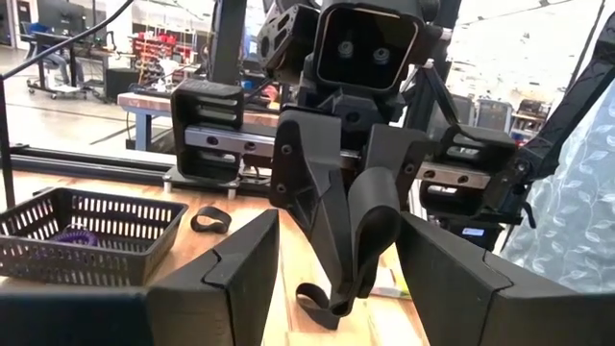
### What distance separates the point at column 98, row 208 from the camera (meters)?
The point at column 98, row 208 sits about 0.36 m away.

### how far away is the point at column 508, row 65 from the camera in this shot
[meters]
Its depth is about 4.15 m.

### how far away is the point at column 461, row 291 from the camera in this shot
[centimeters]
7 cm.

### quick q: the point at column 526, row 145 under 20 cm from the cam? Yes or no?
No.

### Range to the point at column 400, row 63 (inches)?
The camera is 6 in from the point at column 400, row 63.

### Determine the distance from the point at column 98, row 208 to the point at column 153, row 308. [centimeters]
It's about 40 cm.

